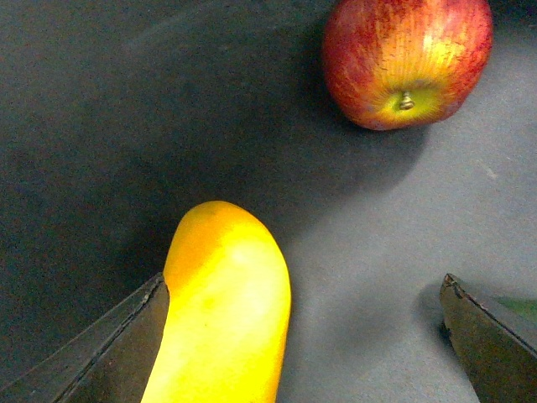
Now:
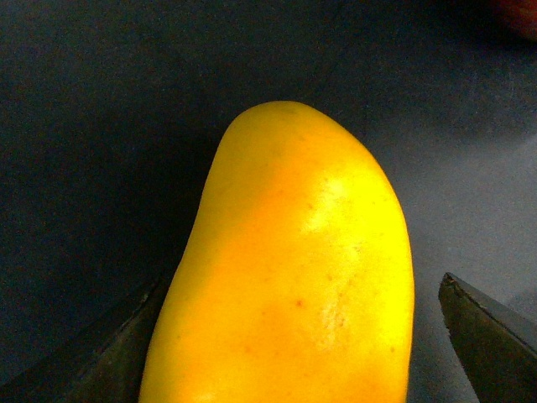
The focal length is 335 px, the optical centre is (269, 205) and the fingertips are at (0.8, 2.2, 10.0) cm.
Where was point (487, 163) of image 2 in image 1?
[361, 213]
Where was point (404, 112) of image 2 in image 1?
[302, 185]
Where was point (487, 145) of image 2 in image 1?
[360, 200]
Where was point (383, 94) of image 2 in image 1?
[286, 173]
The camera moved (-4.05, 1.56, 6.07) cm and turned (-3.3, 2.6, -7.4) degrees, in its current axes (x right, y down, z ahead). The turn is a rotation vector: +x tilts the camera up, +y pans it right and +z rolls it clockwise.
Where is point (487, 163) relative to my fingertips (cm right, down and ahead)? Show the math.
Same point in image 1: (361, 213)
Lens distortion: small
With the camera's turn undone = (361, 213) rotated by (3.3, -2.6, 7.4) degrees = (344, 204)
Shift in x = 344 − 487 = -143 px
Pixels from centre = 344 − 269 = 75 px
Depth = (focal length × move right − pixels from centre × move ahead) ÷ shift = (335 × (-4.05) − 75 × 6.07) ÷ (-143) = (-1356.75 − 455.25) ÷ (-143) = -1812 ÷ (-143) = 12.7 cm
Right of the camera = (x − centre x) × depth ÷ focal length = (487 − 269) × 12.7 ÷ 335 = 8.3 cm
Down from the camera = (y − centre y) × depth ÷ focal length = (163 − 205) × 12.7 ÷ 335 = -1.6 cm
From the fingertips = (right, down, depth) − fingertips = (8.3, -1.6, 12.7) − (0.8, 2.2, 10.0) = (7.5, -3.8, 2.7) cm
Between the fingers? no
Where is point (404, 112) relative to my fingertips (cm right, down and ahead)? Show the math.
Same point in image 1: (302, 185)
Lens distortion: small
With the camera's turn undone = (302, 185) rotated by (3.3, -2.6, 7.4) degrees = (290, 169)
Shift in x = 290 − 404 = -114 px
Pixels from centre = 290 − 269 = 21 px
Depth = (focal length × move right − pixels from centre × move ahead) ÷ shift = (335 × (-4.05) − 21 × 6.07) ÷ (-114) = (-1356.75 − 127.47) ÷ (-114) = -1484.22 ÷ (-114) = 13.0 cm
Right of the camera = (x − centre x) × depth ÷ focal length = (404 − 269) × 13.0 ÷ 335 = 5.2 cm
Down from the camera = (y − centre y) × depth ÷ focal length = (112 − 205) × 13.0 ÷ 335 = -3.6 cm
From the fingertips = (right, down, depth) − fingertips = (5.2, -3.6, 13.0) − (0.8, 2.2, 10.0) = (4.4, -5.8, 3.0) cm
Between the fingers? no
